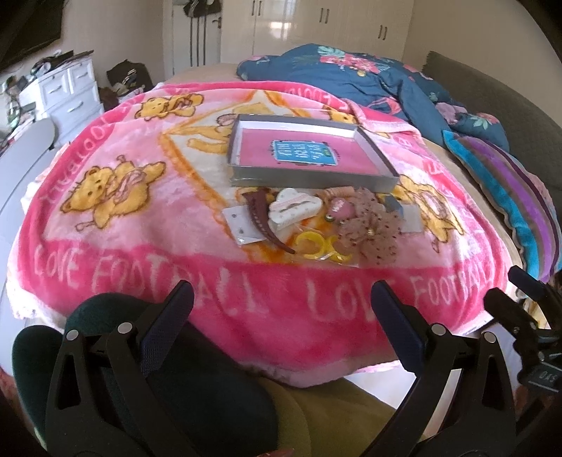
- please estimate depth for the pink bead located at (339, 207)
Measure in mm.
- The pink bead located at (339, 207) sits about 288 millimetres away.
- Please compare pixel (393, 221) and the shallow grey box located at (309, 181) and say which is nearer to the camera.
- Pixel (393, 221) is closer to the camera.
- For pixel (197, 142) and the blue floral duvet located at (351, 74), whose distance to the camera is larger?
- Looks like the blue floral duvet located at (351, 74).
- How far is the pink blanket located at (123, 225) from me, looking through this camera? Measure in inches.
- 9.5 inches or so.
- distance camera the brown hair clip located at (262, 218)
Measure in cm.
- Maybe 26.2 centimetres.
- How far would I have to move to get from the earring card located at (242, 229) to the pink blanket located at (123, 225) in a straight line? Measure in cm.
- Estimated: 17.3 centimetres.
